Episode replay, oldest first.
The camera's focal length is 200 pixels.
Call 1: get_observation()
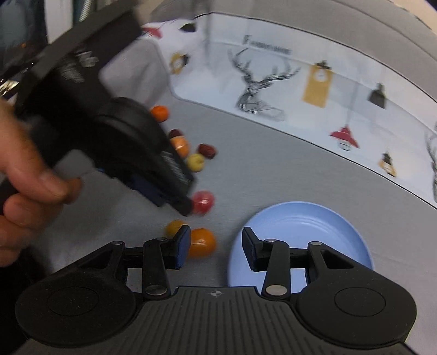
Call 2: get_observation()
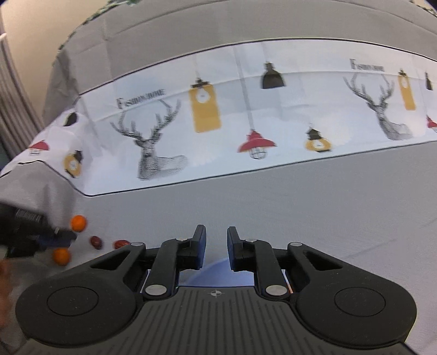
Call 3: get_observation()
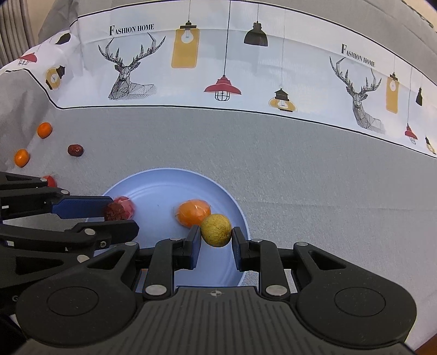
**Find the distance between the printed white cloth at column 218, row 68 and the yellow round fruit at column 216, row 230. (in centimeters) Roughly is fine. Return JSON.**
{"value_cm": 43}

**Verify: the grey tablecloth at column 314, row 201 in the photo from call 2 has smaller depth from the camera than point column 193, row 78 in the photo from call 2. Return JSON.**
{"value": true}

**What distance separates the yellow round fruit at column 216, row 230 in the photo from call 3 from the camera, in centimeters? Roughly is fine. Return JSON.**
{"value_cm": 14}

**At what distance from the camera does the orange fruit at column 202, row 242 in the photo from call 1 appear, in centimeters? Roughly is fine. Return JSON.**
{"value_cm": 22}

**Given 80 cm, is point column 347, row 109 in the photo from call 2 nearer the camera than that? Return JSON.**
{"value": true}

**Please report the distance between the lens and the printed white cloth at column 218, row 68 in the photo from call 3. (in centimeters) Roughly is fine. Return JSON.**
{"value_cm": 44}

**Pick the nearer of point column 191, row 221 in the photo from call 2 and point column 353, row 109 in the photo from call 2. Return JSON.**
{"value": "point column 191, row 221 in the photo from call 2"}

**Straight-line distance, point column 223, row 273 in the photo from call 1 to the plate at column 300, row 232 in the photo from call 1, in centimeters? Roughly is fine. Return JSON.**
{"value_cm": 12}

